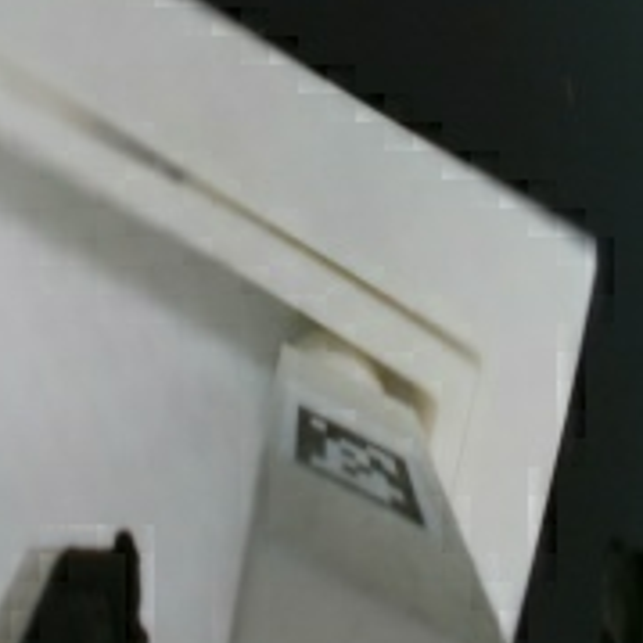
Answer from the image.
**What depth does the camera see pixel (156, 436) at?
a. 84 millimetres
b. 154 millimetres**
b.

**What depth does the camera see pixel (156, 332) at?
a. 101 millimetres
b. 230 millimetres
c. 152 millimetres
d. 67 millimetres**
c.

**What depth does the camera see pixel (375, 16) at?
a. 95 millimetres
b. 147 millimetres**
b.

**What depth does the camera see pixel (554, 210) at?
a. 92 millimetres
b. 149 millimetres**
b.

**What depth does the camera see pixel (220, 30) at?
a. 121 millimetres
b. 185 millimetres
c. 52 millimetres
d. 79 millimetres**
a.

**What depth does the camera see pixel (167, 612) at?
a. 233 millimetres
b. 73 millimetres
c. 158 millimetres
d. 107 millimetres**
c.

